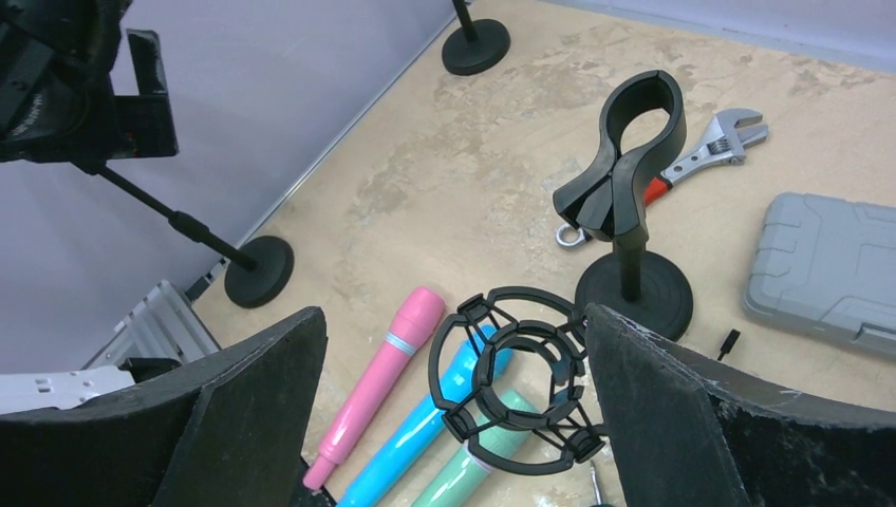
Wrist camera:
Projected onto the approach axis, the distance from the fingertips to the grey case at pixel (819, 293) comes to 0.146 metres.
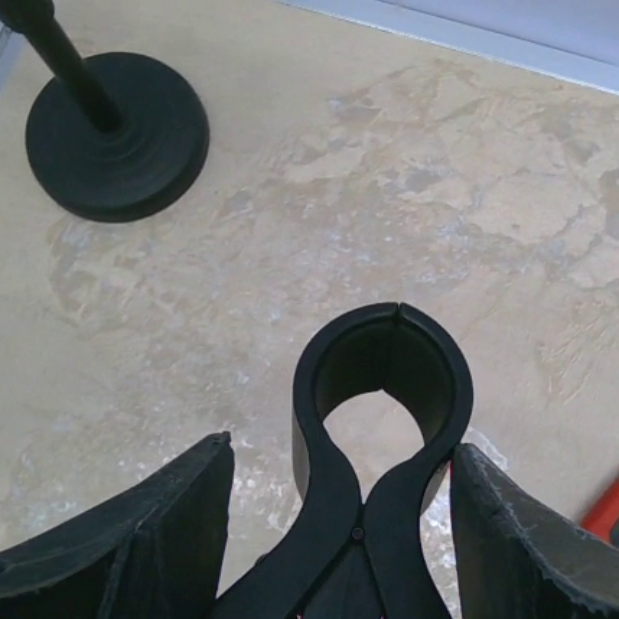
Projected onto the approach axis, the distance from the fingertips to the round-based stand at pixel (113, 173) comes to 0.241 metres.
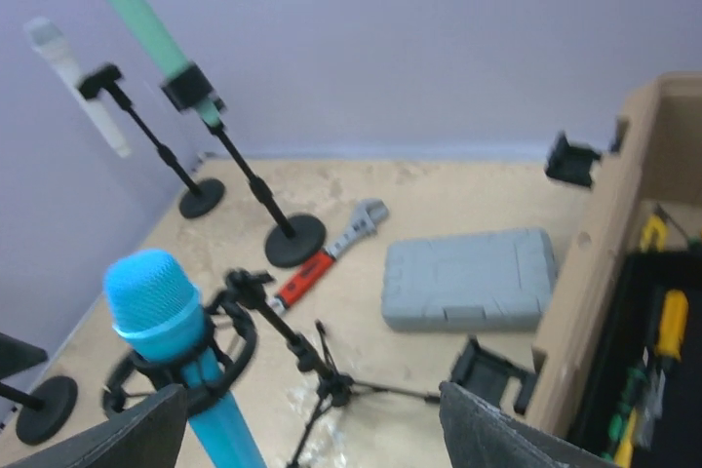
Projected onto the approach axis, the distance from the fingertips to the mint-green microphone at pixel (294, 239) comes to 0.325 metres.
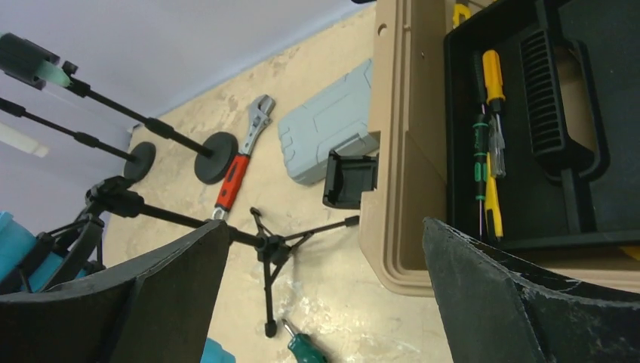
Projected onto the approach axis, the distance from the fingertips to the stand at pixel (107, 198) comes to 0.089 metres.
